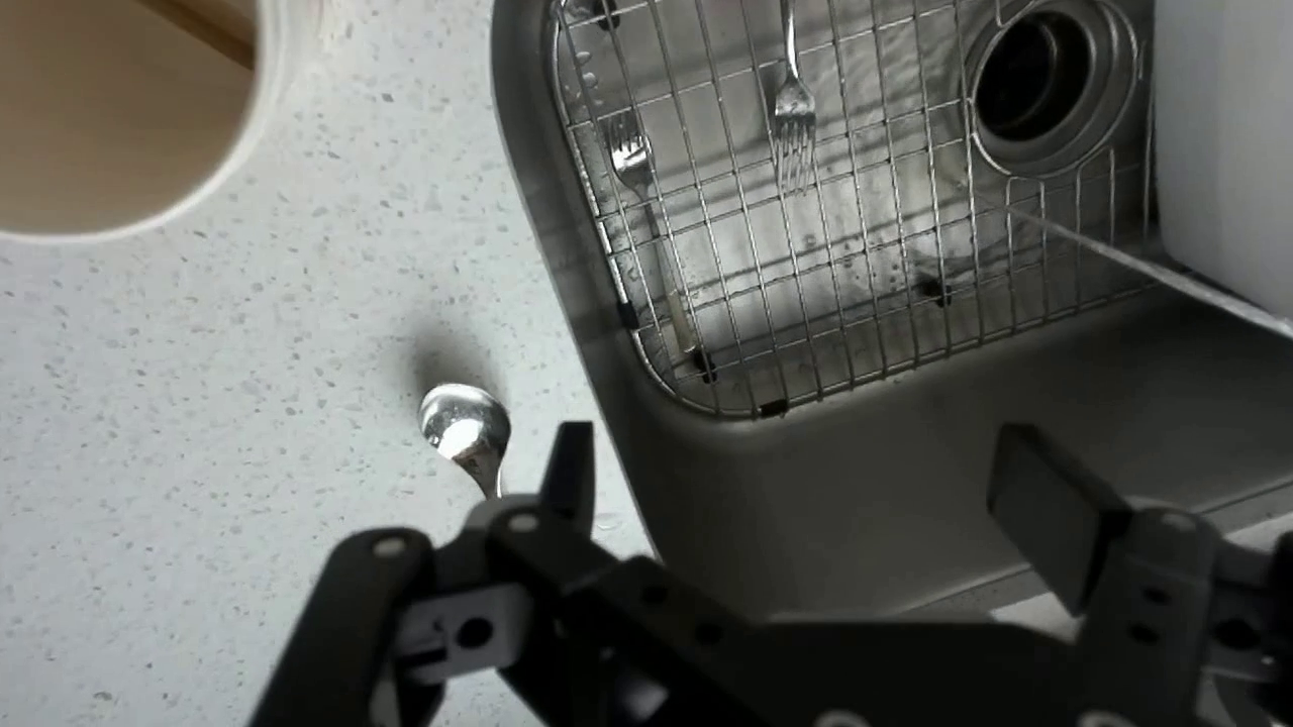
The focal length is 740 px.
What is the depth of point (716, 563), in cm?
43.9
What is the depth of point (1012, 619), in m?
0.406
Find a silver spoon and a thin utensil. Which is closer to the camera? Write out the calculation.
Silver spoon: pixel (465, 415), depth ≈ 28.5 cm
Thin utensil: pixel (621, 127), depth ≈ 47.2 cm
Compare the depths: 28.5 < 47.2
Closer: silver spoon
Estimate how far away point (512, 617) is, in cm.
11.4
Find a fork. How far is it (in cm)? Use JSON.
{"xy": [792, 104], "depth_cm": 47.3}
